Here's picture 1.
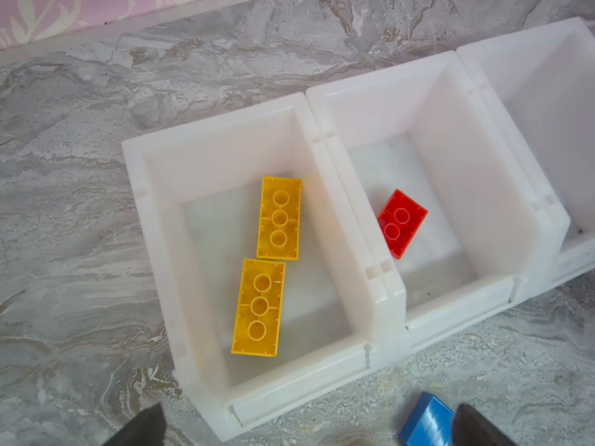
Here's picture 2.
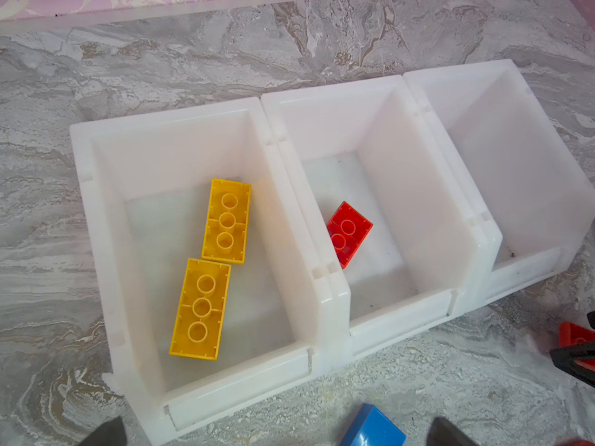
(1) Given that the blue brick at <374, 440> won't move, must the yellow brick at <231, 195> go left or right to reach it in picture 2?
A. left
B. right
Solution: B
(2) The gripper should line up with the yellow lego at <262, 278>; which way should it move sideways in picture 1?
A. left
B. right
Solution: A
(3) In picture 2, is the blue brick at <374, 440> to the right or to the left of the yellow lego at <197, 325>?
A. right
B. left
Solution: A
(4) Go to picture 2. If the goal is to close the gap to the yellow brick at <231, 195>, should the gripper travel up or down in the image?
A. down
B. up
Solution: B
